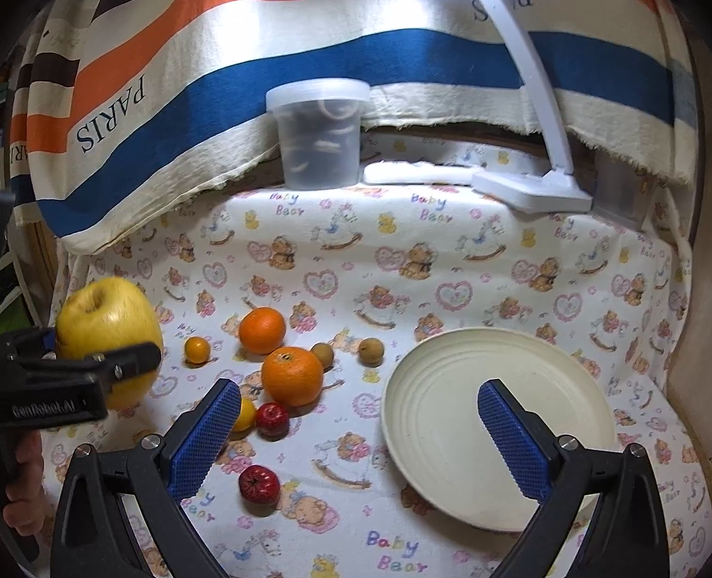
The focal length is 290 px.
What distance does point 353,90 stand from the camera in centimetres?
21.3

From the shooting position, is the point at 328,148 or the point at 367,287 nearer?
the point at 328,148

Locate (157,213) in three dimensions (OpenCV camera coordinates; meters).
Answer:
(-0.206, -0.080, 0.239)

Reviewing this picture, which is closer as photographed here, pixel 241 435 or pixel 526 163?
pixel 241 435

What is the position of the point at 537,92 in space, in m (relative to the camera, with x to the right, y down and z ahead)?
(0.171, -0.189, 0.183)

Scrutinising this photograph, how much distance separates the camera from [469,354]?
0.247m

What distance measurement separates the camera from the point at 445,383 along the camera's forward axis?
0.739 ft

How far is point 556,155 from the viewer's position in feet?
0.744

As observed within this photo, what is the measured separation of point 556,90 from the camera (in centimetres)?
17.3

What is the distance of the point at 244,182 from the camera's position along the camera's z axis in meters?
0.297

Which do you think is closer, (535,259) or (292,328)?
(535,259)

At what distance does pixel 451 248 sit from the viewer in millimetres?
245

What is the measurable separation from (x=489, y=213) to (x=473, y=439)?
0.185 m

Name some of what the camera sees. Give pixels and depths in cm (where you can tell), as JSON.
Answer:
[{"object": "cream plate", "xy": [453, 403], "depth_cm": 20.5}, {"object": "bear-print cloth", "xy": [407, 264], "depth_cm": 26.1}, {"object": "striped hanging cloth", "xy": [174, 105], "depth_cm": 19.3}, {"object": "small yellow fruit", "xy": [246, 415]}, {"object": "lidded plastic tub", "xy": [319, 135], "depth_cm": 23.4}, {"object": "white desk lamp", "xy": [530, 189], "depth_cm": 20.0}]

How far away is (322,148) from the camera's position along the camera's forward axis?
24.1 centimetres

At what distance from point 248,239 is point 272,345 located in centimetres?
10.9

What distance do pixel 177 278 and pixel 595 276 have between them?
49.3cm

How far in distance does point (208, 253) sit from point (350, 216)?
0.173 m
